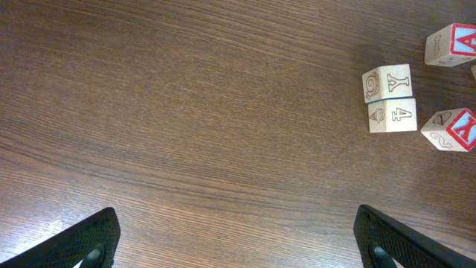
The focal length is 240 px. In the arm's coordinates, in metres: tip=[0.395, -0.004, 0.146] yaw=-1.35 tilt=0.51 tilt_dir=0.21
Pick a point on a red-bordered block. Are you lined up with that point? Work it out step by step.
Red-bordered block: pixel (463, 33)
Spot straight below the gripper: (236, 175)
Offset right in the image: about 0.210 m
Offset up in the image: about 0.138 m
Image right, in the arm's axes = (cos(yaw), sin(yaw)) = (cos(-1.35), sin(-1.35)) = (0.219, -0.976)
Image up, in the arm's axes = (-sin(yaw), cos(yaw)) = (0.976, 0.219)
Move = offset right * image right + offset up * image up = 0.210 * (0.219, -0.976) + 0.138 * (0.976, 0.219) = (0.181, -0.175) m
Goal = tip + move = (0.395, -0.004) + (0.181, -0.175) = (0.576, -0.179) m
Length of the move = sqrt(0.181^2 + (-0.175)^2) = 0.252 m
Lined up (within 0.02 m)? 0.252 >= 0.02, so no
